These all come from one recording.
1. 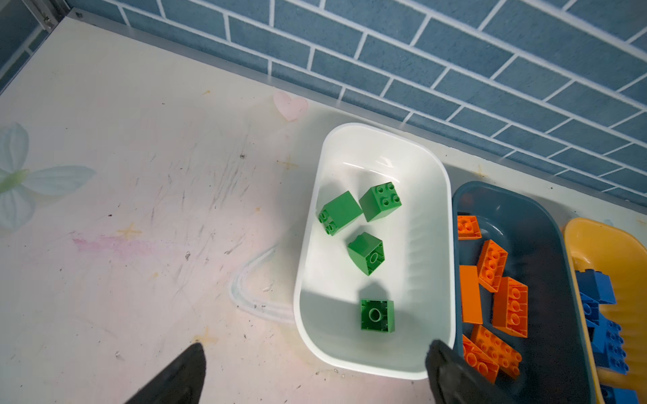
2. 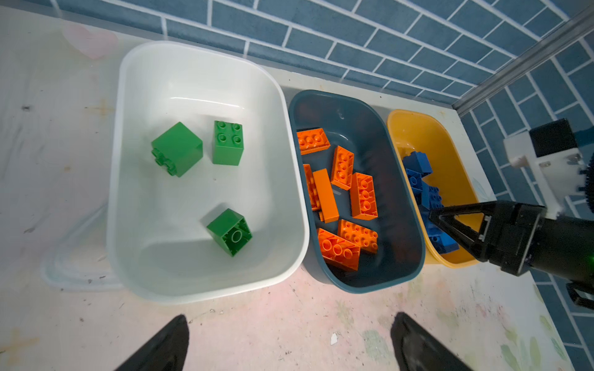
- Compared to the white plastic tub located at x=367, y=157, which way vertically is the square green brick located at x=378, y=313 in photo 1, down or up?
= down
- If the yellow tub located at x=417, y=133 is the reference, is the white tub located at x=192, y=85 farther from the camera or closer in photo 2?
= closer
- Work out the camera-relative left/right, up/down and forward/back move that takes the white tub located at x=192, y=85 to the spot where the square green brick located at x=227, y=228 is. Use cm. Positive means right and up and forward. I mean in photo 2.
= +5.8, -16.2, -4.7
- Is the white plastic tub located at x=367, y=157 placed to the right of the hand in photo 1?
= yep
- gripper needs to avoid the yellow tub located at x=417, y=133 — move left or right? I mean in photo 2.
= left
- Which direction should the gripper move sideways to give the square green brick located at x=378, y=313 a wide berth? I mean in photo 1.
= left
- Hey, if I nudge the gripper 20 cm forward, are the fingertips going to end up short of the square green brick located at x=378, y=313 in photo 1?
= nope
